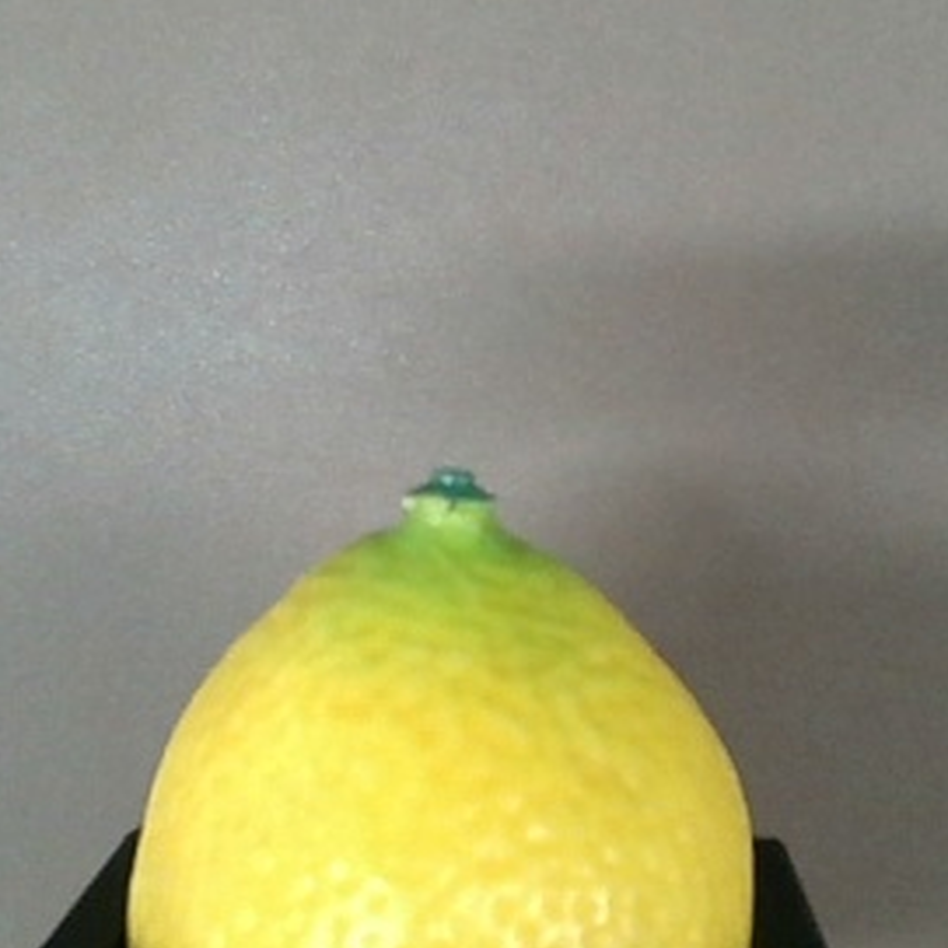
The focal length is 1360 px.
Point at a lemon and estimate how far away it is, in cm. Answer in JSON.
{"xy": [446, 862], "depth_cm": 10.9}
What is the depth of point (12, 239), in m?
0.239
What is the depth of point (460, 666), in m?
0.119
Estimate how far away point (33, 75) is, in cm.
23.6
